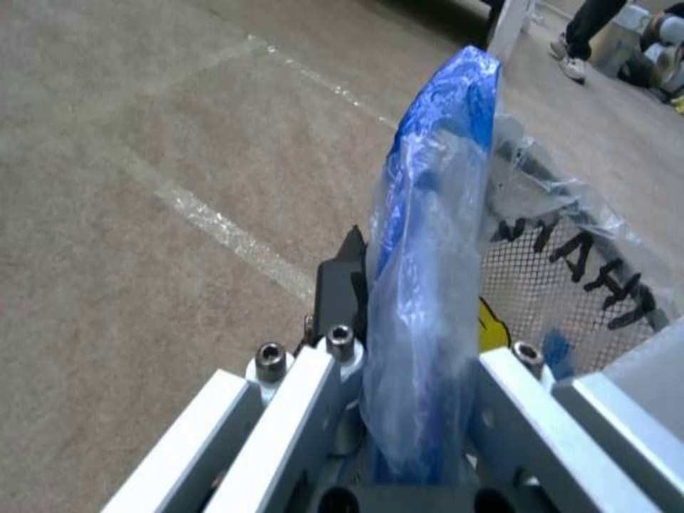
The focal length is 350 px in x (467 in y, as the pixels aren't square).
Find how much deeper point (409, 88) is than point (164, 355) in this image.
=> 31.2 in
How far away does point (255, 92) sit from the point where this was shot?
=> 33.9 in
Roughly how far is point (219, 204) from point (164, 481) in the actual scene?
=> 22.1 in
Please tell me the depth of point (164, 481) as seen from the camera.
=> 2.5 in
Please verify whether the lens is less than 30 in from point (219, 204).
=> Yes
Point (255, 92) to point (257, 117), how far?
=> 4.0 in
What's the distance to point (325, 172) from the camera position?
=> 29.1 in
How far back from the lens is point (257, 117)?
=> 31.1 in
